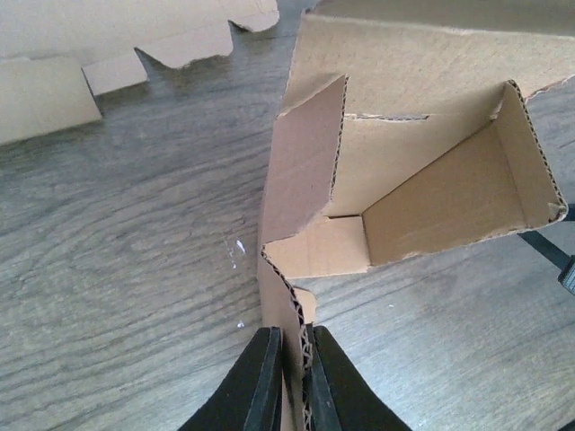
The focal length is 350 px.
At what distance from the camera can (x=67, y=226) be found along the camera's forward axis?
0.271 meters

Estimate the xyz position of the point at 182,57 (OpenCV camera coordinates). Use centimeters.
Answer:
(-9.2, -13.7, 29.8)

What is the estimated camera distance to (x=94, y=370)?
0.841ft

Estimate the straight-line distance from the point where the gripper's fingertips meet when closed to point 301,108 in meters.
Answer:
0.086

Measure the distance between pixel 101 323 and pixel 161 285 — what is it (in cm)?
5.0

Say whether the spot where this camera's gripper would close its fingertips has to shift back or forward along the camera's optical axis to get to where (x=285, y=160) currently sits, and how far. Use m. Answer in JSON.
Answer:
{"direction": "forward", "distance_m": 0.041}

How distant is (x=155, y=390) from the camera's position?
26.3cm

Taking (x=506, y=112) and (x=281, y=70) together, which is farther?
(x=281, y=70)

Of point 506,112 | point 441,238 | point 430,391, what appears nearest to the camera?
point 506,112

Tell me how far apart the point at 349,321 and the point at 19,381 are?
9.84 inches

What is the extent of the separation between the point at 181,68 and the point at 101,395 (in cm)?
27.4

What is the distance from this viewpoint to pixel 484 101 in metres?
0.137

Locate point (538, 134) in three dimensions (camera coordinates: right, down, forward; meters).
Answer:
(0.276, -0.094, 0.388)

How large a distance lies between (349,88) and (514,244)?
316 millimetres

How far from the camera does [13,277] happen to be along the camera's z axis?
25.6 cm

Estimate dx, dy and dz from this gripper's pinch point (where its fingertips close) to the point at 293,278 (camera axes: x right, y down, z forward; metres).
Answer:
(0.001, 0.016, 0.204)

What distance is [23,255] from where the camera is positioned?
26.0cm

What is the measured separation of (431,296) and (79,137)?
335 millimetres

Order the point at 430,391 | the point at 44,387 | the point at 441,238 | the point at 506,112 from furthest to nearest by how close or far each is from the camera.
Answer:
the point at 430,391
the point at 44,387
the point at 441,238
the point at 506,112

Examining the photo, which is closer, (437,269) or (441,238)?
(441,238)

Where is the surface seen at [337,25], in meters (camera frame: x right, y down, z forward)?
(0.013, -0.054, 0.099)

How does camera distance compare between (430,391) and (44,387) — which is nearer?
(44,387)

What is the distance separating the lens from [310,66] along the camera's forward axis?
11.6 cm

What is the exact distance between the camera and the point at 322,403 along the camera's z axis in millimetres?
63

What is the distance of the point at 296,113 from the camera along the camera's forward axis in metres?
0.135

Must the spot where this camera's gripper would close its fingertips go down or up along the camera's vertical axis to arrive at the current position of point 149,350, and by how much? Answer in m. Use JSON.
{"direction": "down", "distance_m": 0.066}

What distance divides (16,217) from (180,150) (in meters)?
0.132
